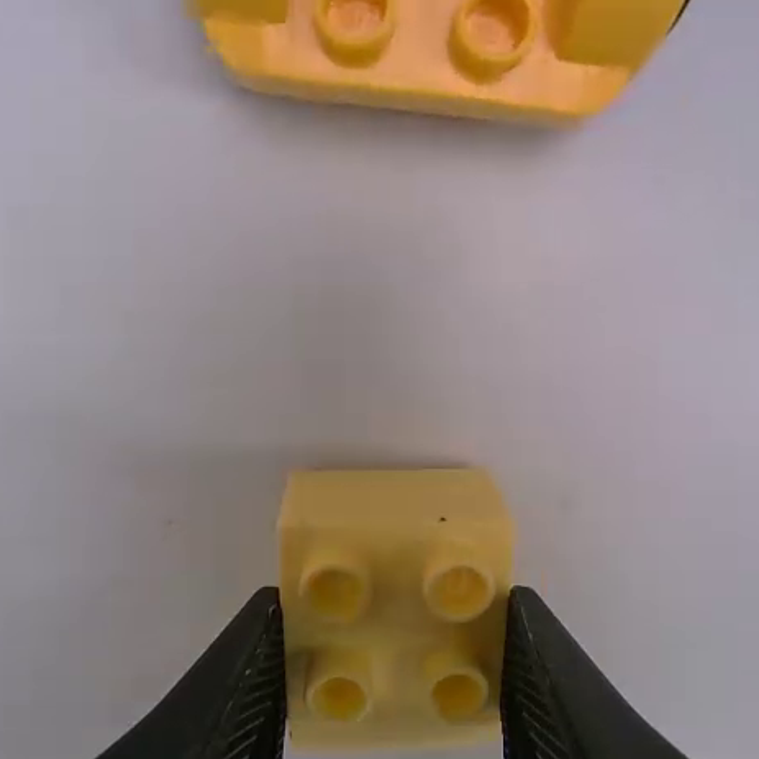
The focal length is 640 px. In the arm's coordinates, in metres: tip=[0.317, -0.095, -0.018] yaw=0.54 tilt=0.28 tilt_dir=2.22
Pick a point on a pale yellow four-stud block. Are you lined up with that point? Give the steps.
Pale yellow four-stud block: pixel (394, 535)
Where the gripper would land: (387, 625)
Offset right in the image ≈ 0.001 m
Offset up in the image ≈ 0.018 m
Image right, in the arm's axes = (cos(yaw), sin(yaw)) = (cos(0.54), sin(0.54)) = (0.858, 0.514)
Image up, in the arm's axes = (-sin(yaw), cos(yaw)) = (-0.514, 0.858)
Move = offset right · image right + offset up · image up = 0.001 · (0.858, 0.514) + 0.018 · (-0.514, 0.858) = (-0.008, 0.016) m
New position = tip + move = (0.317, -0.095) + (-0.008, 0.016) = (0.309, -0.079) m
Distance to move = √((-0.008)² + 0.016²) = 0.018 m
Lined up (within 0.02 m)? 0.018 < 0.02, so yes
